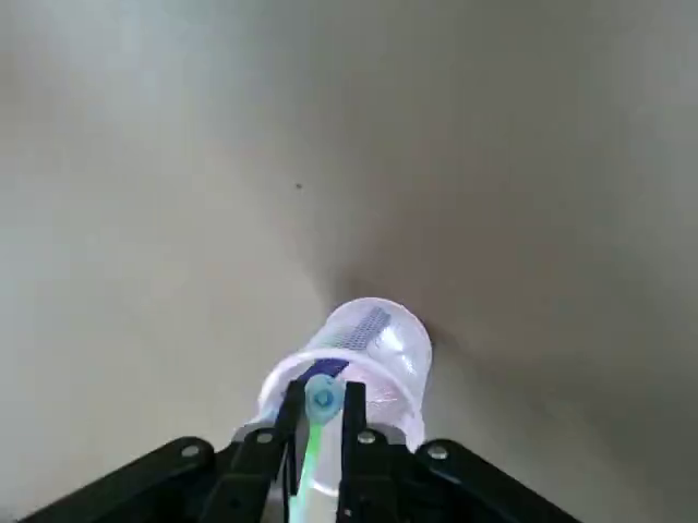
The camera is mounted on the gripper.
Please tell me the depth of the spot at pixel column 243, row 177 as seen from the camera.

0.315 m or so.

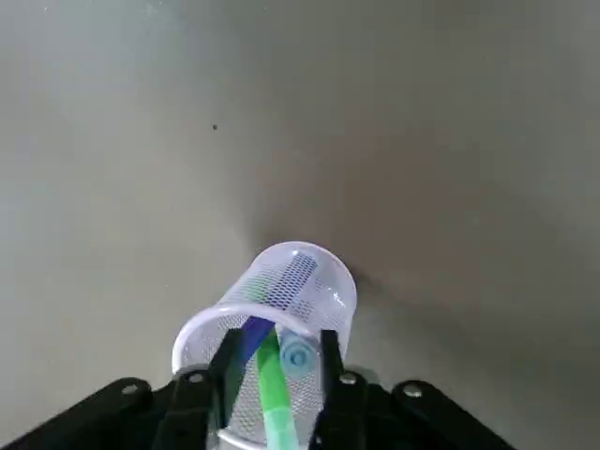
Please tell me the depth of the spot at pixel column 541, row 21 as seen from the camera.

0.183 m or so.

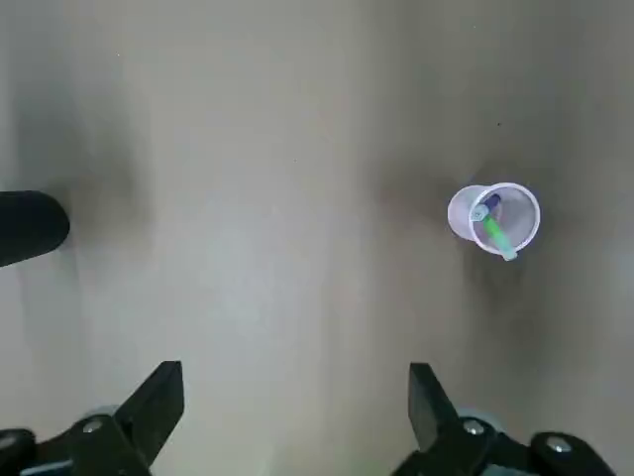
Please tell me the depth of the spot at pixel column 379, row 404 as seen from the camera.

0.625 m or so.

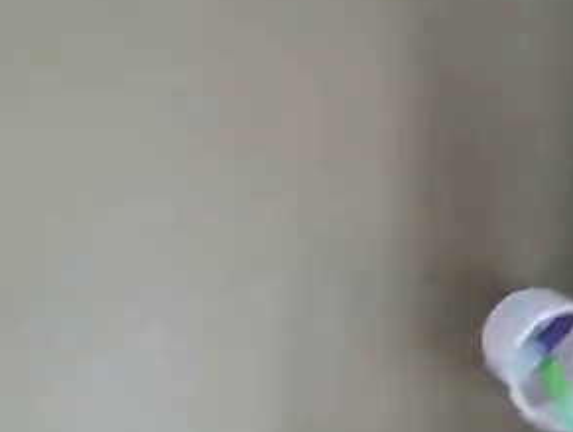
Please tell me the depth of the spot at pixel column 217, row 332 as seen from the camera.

0.606 m or so.

